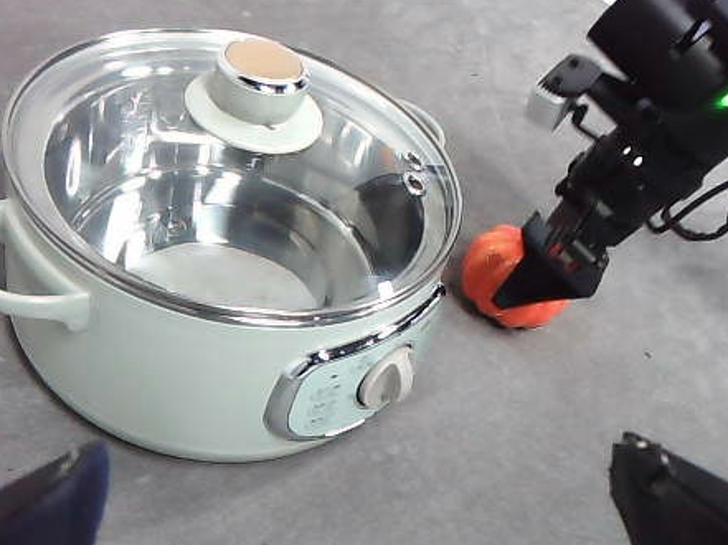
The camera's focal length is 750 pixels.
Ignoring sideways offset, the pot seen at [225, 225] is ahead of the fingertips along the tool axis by 40.9 centimeters.
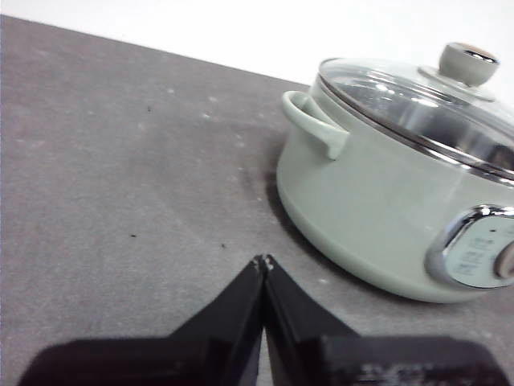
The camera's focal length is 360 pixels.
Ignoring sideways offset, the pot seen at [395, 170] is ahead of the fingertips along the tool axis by 13.3 centimeters.
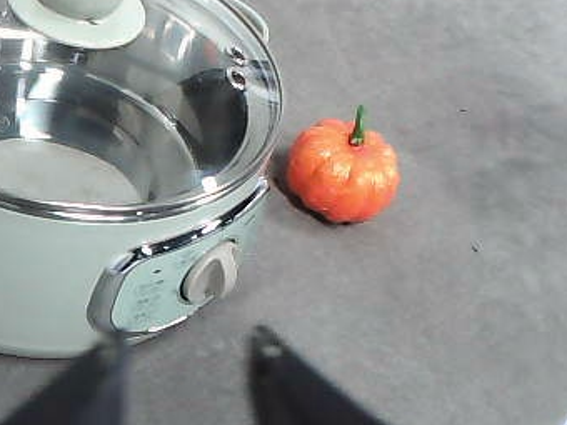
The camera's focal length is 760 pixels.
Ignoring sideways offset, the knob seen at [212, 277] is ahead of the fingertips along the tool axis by 24.6 centimeters.
